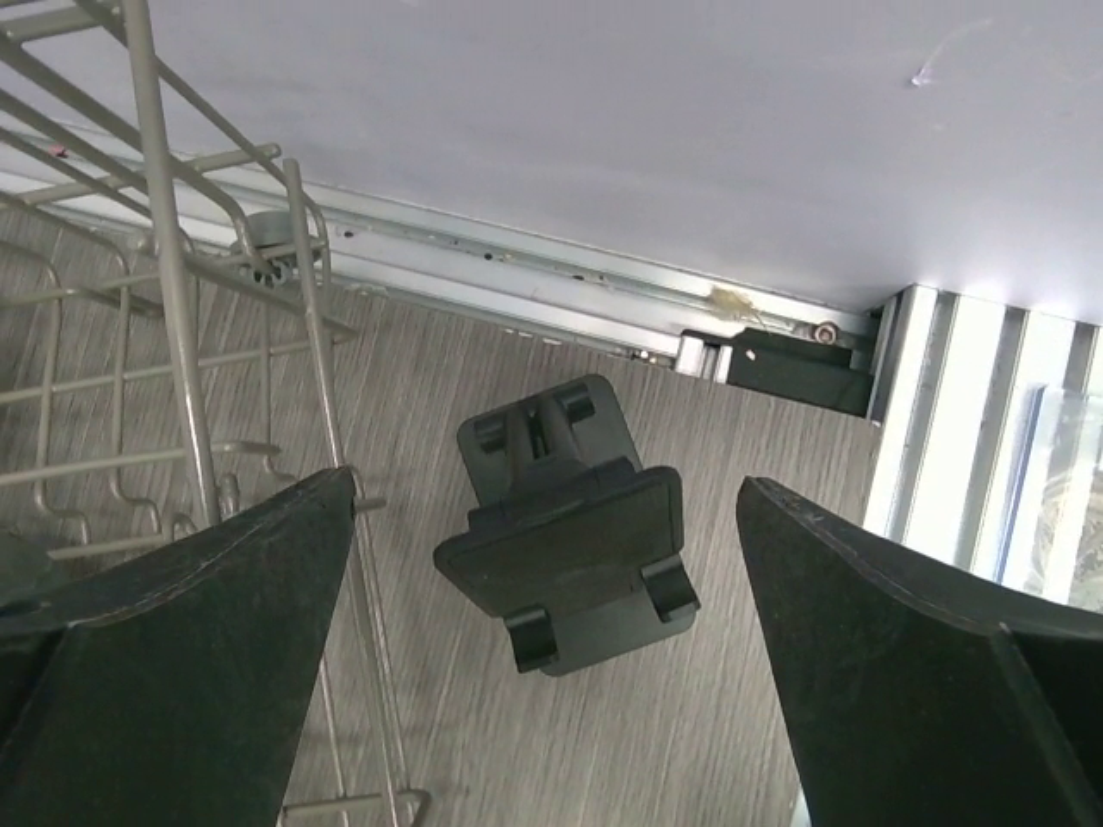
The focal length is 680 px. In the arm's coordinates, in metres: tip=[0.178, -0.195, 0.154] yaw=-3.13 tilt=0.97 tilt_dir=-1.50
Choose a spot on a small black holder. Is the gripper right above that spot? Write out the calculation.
Small black holder: pixel (567, 543)
Spot straight below the gripper: (552, 491)
Error right in the picture ≈ 0.004 m
Error up in the picture ≈ -0.014 m
Picture right, in the arm's axes = (cos(yaw), sin(yaw)) = (cos(-3.13), sin(-3.13)) = (-1.000, -0.012)
Picture up, in the arm's axes = (-sin(yaw), cos(yaw)) = (0.012, -1.000)
Move = error right × picture right + error up × picture up = 0.004 × (-1.000, -0.012) + (-0.014) × (0.012, -1.000) = (-0.004, 0.014) m
New position = tip + move = (0.178, -0.195) + (-0.004, 0.014) = (0.174, -0.181) m
Length of the move = √((-0.004)² + 0.014²) = 0.015 m
Lined up (within 0.02 m)? 0.015 < 0.02, so yes
